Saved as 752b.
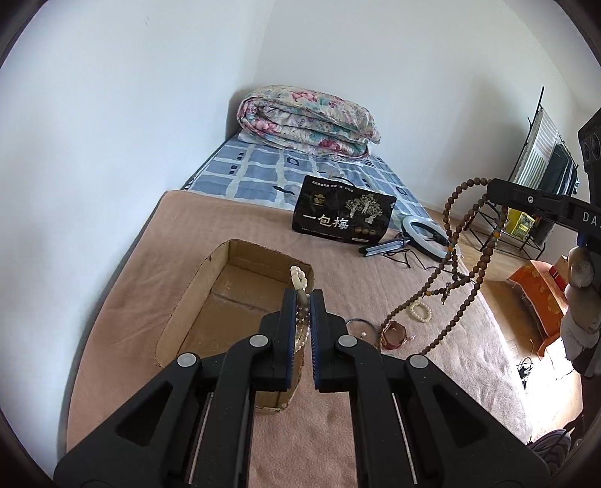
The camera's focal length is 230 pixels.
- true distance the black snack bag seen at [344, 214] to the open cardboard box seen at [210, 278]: 34 centimeters.
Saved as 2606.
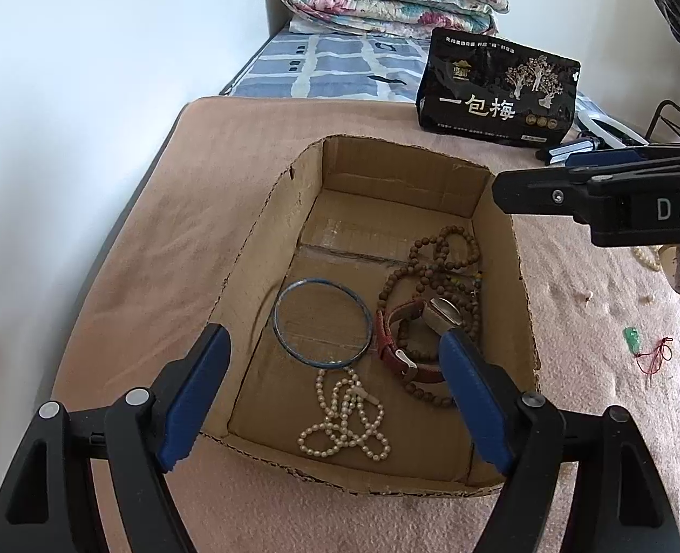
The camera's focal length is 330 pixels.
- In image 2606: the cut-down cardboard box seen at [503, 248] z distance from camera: 23 centimeters.
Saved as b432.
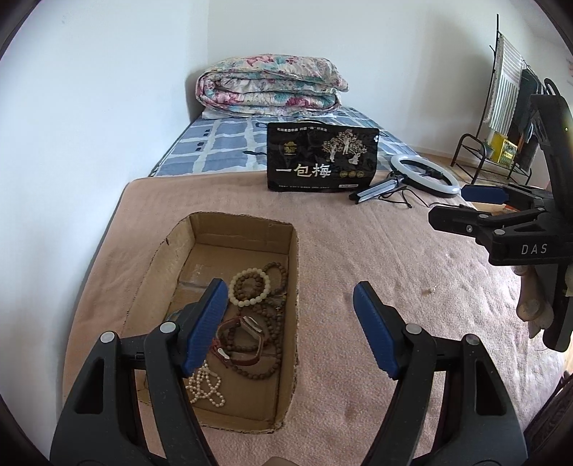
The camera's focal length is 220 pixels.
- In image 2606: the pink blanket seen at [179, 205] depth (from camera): 31 centimeters.
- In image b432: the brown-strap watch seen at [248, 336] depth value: 24 centimeters.
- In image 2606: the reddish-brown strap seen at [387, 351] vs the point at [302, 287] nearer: The reddish-brown strap seen at [387, 351].
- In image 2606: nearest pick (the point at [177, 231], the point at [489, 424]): The point at [489, 424].
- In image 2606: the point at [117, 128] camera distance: 27 centimeters.
